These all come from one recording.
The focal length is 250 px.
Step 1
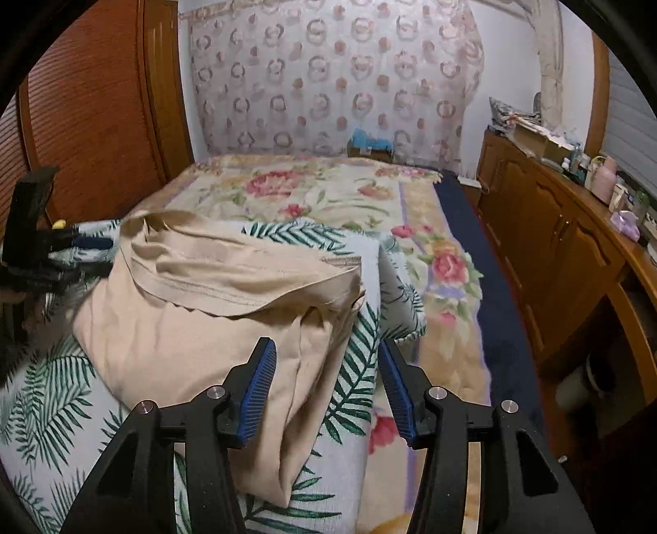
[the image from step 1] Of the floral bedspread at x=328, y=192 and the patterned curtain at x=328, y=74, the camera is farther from the patterned curtain.
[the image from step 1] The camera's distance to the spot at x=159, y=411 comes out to 64 millimetres.
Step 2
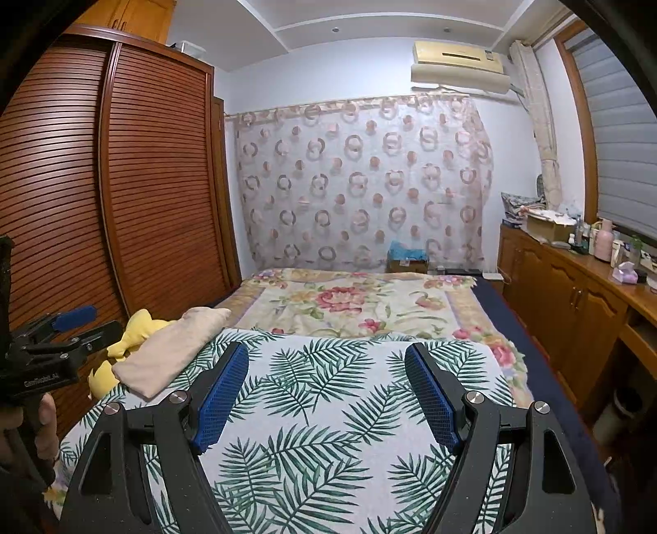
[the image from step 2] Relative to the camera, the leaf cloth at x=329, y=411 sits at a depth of 396 millimetres.
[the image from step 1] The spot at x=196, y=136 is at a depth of 1784 millimetres.
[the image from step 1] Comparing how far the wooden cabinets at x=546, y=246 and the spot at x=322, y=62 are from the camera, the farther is the spot at x=322, y=62.
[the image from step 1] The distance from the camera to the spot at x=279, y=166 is 1297 millimetres.
